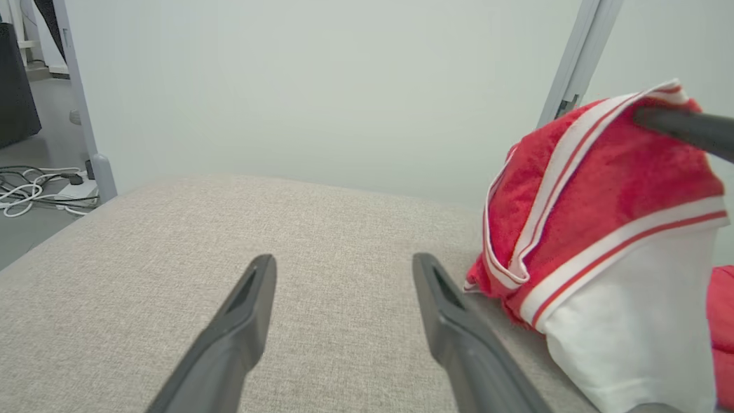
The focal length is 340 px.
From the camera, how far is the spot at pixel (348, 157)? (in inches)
30.2 inches
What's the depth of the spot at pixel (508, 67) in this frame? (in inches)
26.7 inches
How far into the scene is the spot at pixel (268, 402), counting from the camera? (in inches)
7.4 inches
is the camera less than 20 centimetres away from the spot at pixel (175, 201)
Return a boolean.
false
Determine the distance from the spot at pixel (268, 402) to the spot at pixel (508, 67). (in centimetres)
69.6 centimetres
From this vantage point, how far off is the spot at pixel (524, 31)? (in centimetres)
65.0 centimetres
